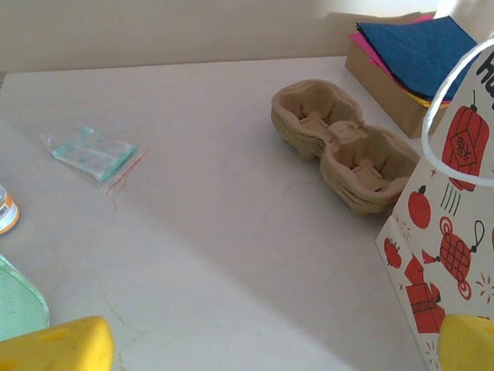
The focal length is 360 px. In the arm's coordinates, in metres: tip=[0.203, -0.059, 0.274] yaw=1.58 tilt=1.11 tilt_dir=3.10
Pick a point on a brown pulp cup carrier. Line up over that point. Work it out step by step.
Brown pulp cup carrier: at (346, 153)
Where the gripper would land: below the image
Gap right in the image: about 0.111 m
Gap up in the image: about 0.286 m
Image right, in the arm's axes = (cos(yaw), sin(yaw)) = (cos(1.58), sin(1.58)) = (-0.009, 1.000)
Image up, in the arm's axes = (-sin(yaw), cos(yaw)) = (-1.000, -0.009)
Move = gap right * image right + gap up * image up = 0.111 * (-0.009, 1.000) + 0.286 * (-1.000, -0.009) = (-0.287, 0.108) m
Target = tip + move = (0.203, -0.059) + (-0.287, 0.108) = (-0.084, 0.049) m
Distance to move = sqrt((-0.287)^2 + 0.108^2) = 0.307 m
Lined up already (within 0.02 m)? 0.307 >= 0.02, so no
